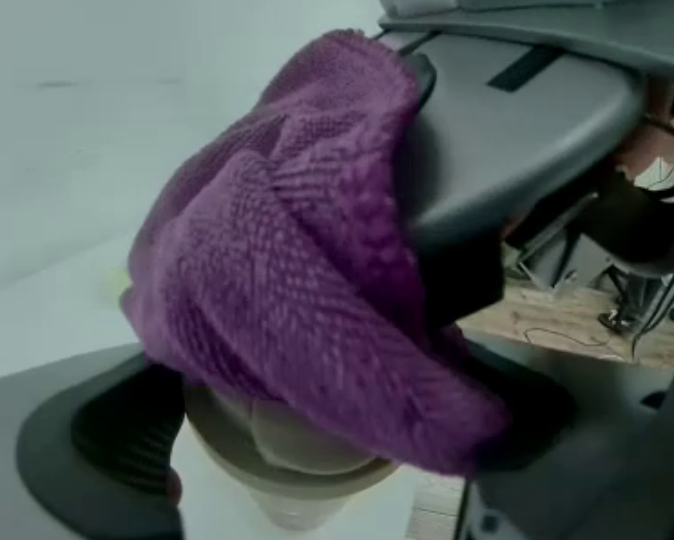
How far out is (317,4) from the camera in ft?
2.987

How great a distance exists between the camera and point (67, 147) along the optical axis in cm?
32.0

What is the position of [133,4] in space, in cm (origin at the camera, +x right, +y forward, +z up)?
(-41.0, 29.0, 51.9)

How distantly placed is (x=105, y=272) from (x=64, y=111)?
306 mm

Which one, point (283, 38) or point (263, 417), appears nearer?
point (263, 417)

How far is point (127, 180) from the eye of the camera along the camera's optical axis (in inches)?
18.32

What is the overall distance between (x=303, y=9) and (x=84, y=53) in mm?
985

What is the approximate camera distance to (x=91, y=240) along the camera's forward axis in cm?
42.7

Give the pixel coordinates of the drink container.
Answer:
(288,475)

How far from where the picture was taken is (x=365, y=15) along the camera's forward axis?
148.9cm

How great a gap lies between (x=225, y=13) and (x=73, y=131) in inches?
21.57

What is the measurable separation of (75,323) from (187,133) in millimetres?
531

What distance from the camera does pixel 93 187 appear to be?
396 mm

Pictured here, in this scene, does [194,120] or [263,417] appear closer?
[263,417]

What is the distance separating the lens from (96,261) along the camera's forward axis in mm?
369

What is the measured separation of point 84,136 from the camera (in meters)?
0.341

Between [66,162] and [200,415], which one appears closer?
[200,415]

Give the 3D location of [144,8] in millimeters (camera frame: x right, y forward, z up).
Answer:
(-400, 314, 531)
